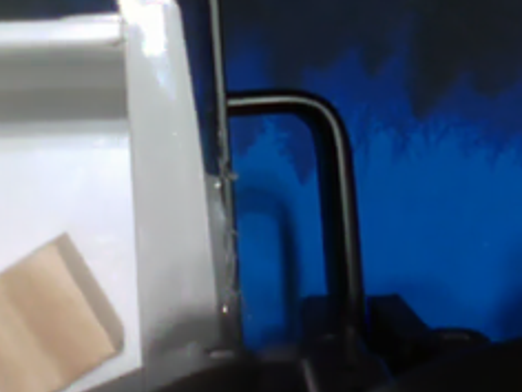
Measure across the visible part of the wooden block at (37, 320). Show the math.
Physical span ≈ 3.0 cm
Opposite edges: (7, 271), (74, 381)
Span in the image = √((74 - 7)² + (381 - 271)²) = 129 px
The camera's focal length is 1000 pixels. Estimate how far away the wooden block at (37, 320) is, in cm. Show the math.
Distance from the camera = focal length · physical span / span in the image = 1000 · 3.0 / 129 = 23.3 cm
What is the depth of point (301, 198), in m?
0.37
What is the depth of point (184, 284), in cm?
17.8
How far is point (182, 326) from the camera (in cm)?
17.5
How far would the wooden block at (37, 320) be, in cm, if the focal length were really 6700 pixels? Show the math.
Distance from the camera = focal length · physical span / span in the image = 6700 · 3.0 / 129 = 155.8 cm
